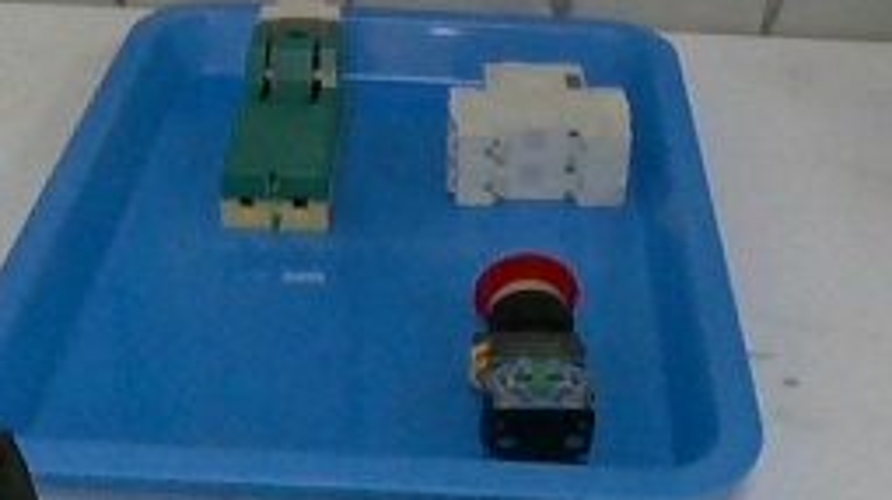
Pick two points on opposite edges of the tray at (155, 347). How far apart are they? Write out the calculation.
Physical span ~ 26.2 cm
Edge pixels: (18, 235), (727, 278)
Span in pixels = sqrt((727 - 18)**2 + (278 - 235)**2) = 710 px
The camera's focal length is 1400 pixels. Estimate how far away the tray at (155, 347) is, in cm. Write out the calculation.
Distance from the camera = focal length * physical span / span in pixels = 1400 * 26.2 / 710 = 51.7 cm
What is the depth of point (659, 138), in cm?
60.9
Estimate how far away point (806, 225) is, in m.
0.597
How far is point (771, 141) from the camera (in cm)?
65.7
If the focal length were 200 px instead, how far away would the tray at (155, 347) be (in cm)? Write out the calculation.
Distance from the camera = focal length * physical span / span in pixels = 200 * 26.2 / 710 = 7.4 cm
